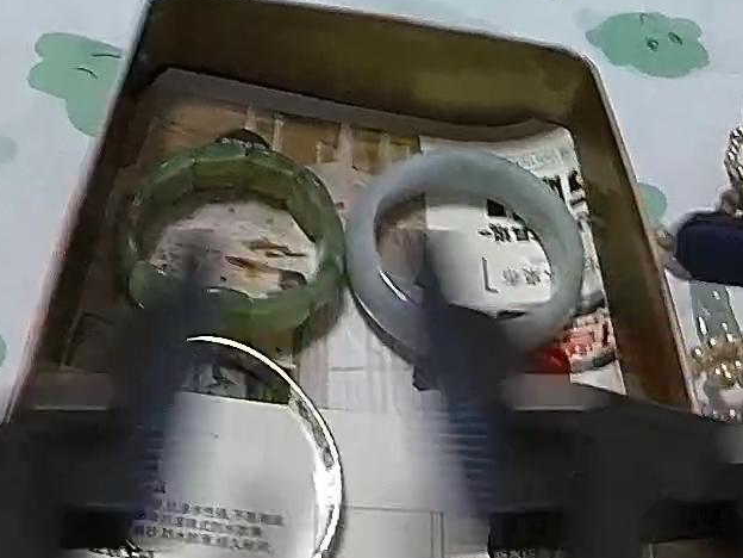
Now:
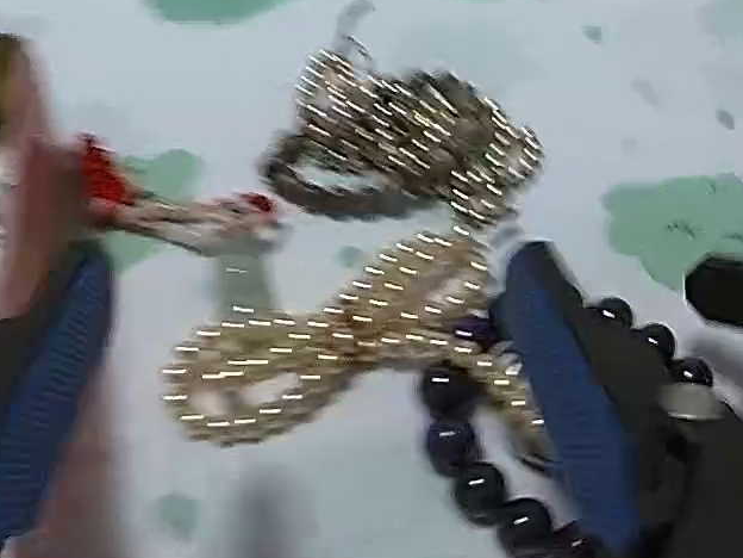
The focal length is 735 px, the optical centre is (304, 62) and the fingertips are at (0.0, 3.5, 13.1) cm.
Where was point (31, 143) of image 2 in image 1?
[612, 157]
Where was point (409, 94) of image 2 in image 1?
out of view
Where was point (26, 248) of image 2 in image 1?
[633, 250]
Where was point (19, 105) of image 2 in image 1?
[578, 117]
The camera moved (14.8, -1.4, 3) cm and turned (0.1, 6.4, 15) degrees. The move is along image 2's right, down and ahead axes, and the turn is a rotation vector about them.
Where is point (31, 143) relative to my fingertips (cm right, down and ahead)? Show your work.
Same point in image 1: (612, 157)
Lens distortion: too large to triangulate
Estimated depth ≈ 18.5 cm
Right of the camera ≈ -7.3 cm
Down from the camera ≈ 2.1 cm
From the fingertips = (right, down, depth) - fingertips = (-7.3, 2.1, 18.5) - (0.0, 3.5, 13.1) = (-7.3, -1.4, 5.4) cm
Between the fingers? no
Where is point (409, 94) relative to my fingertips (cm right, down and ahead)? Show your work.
Same point in image 1: out of view, so can't triangulate
Estimated depth ≈ 23.6 cm
Right of the camera = (x - centre x) · depth / focal length = (409 - 304) · 23.6 / 735 = 3.4 cm
Down from the camera = (y - centre y) · depth / focal length = (94 - 62) · 23.6 / 735 = 1.0 cm
From the fingertips = (right, down, depth) - fingertips = (3.4, 1.0, 23.6) - (0.0, 3.5, 13.1) = (3.4, -2.5, 10.5) cm
Between the fingers? no
